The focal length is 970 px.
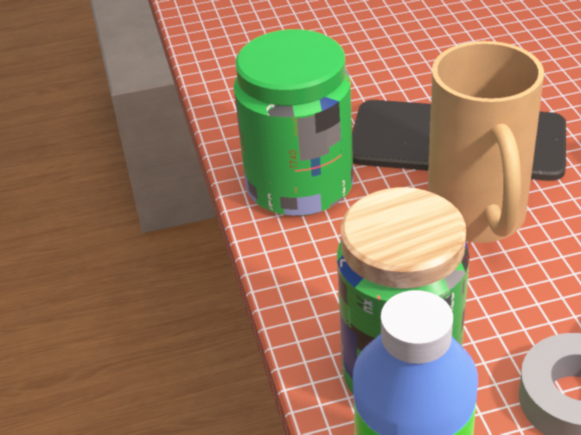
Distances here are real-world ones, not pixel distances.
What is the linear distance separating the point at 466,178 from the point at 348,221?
0.142 m

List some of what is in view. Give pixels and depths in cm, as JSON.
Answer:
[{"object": "mug", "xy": [484, 135], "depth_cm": 56.9}, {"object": "jar", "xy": [295, 121], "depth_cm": 59.8}]

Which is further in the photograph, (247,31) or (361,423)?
(247,31)

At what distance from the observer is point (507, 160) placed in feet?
1.798

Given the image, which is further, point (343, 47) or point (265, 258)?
point (343, 47)

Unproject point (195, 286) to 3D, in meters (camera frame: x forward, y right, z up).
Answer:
(1.699, -0.165, -0.121)

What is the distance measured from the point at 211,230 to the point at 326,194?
1.176 metres

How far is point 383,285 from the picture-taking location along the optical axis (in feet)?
1.518

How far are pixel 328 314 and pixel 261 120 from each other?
0.127m

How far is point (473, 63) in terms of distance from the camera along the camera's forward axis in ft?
1.999

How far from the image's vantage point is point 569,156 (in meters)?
0.686

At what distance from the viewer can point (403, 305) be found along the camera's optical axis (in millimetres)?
415

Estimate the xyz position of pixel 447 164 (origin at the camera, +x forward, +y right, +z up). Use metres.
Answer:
(0.597, 0.097, 0.033)

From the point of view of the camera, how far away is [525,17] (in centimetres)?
83.2

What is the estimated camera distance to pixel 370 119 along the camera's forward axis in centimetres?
72.1

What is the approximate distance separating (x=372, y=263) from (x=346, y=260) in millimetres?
21

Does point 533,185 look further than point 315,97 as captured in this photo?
Yes

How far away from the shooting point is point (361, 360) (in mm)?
436
